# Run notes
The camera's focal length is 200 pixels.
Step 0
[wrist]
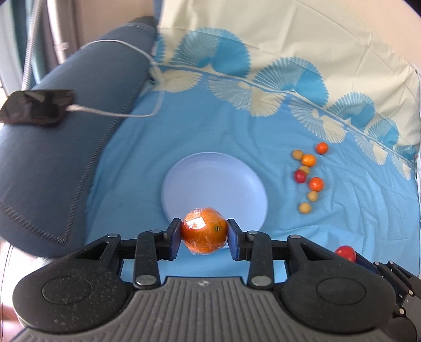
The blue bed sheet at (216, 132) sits 0.453 m from the camera.
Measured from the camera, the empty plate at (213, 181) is 0.379 m away.
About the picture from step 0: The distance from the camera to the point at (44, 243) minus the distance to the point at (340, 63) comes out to -0.281 m.
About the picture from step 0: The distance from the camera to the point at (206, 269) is 0.285 m.
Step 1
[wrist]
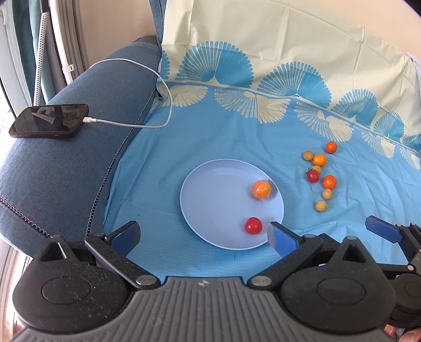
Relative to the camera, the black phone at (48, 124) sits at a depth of 0.226 m.
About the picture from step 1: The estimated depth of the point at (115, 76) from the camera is 0.373 m.
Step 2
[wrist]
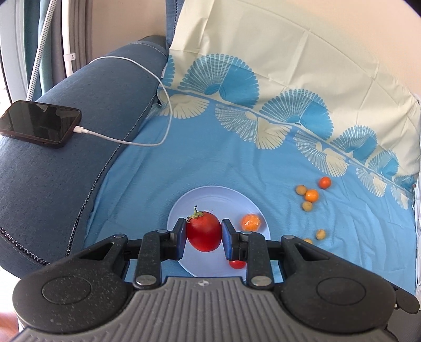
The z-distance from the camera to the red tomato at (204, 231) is 0.134 m.
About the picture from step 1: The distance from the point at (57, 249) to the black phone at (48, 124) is 0.257 m.
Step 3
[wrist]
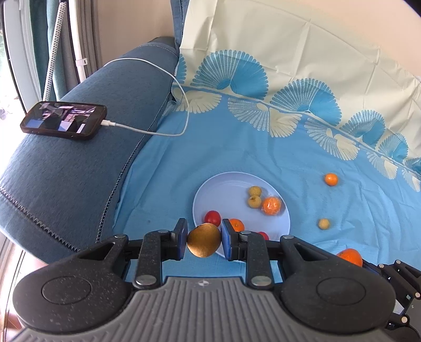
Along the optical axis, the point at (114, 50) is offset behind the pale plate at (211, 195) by 0.346 m.
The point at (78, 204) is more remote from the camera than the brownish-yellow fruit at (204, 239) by 0.093 m.
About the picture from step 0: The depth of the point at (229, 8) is 0.412 m.
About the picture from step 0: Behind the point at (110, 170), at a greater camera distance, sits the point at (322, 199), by 0.055 m.
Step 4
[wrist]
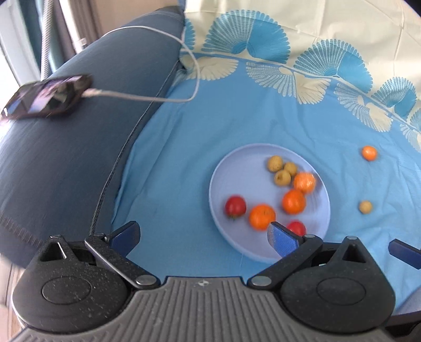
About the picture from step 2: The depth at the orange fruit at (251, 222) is 0.346 m.
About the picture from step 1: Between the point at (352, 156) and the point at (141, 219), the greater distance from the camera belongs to the point at (352, 156).
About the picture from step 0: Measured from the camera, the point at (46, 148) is 0.204 m away.
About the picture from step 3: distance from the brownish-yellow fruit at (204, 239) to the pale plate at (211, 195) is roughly 0.250 m
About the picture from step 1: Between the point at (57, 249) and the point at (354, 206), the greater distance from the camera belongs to the point at (354, 206).
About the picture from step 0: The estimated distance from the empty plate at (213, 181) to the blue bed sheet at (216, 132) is 0.138 m.
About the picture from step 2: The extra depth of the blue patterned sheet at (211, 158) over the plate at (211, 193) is 0.075 m.
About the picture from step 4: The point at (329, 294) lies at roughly 0.044 m from the camera.
